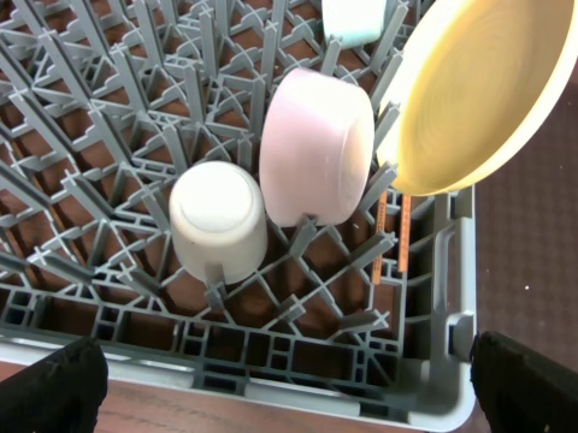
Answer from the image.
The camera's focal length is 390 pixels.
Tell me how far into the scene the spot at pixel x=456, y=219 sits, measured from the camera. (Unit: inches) 11.2 inches
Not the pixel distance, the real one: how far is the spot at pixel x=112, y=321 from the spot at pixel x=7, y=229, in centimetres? 12.1 centimetres
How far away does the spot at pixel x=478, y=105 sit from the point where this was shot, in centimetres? 28.7 centimetres
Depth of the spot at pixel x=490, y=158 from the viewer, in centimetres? 23.6 centimetres
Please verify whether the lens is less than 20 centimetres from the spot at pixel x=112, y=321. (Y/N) N
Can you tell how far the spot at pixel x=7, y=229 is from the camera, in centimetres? 32.1 centimetres
